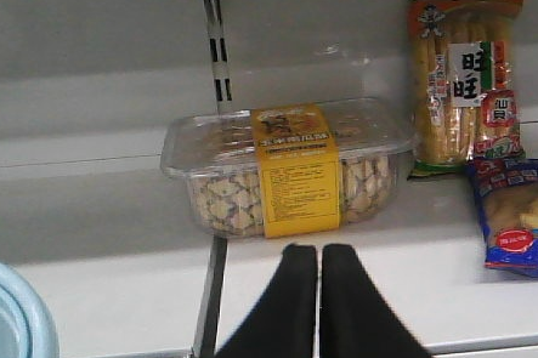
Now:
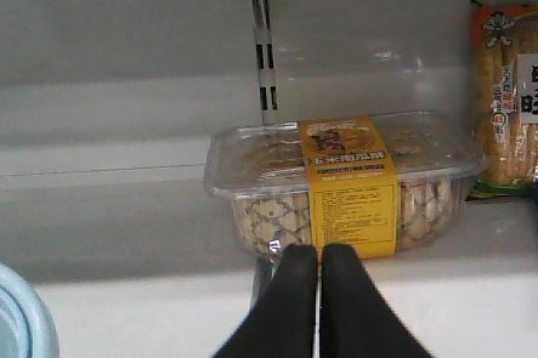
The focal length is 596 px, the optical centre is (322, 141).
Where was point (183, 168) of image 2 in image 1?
[142, 158]
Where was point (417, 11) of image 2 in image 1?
[358, 6]
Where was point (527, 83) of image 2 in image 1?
[458, 70]
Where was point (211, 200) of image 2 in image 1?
[168, 181]
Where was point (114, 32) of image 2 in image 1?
[71, 28]
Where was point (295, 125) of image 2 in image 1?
[248, 113]
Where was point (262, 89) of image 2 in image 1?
[217, 81]
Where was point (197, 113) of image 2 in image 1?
[154, 105]
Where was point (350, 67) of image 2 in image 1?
[298, 59]
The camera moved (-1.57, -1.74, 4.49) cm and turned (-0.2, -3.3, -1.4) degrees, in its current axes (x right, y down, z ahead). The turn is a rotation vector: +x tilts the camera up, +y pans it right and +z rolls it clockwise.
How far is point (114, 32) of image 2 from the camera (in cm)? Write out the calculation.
Same point in image 1: (71, 28)
Lens distortion: small
Without the rotation = (71, 28) rotated by (0.2, 3.3, 1.4) degrees = (113, 23)
Parallax in y = 23 − 32 = -9 px, too small to triangulate
Depth by eye ≈ 65.0 cm
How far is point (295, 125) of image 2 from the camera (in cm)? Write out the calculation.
Same point in image 1: (248, 113)
Lens distortion: small
Without the rotation = (248, 113) rotated by (0.2, 3.3, 1.4) degrees = (283, 110)
Parallax in y = 110 − 125 = -15 px
Pixels from centre = 110 − 141 = -31 px
Depth = (focal length × move down − pixels from centre × move ahead) ÷ parallax = (596 × (-1.74) − (-31) × 4.49) ÷ (-15) = (-1037.04 − (-139.19)) ÷ (-15) = -897.85 ÷ (-15) = 59.9 cm
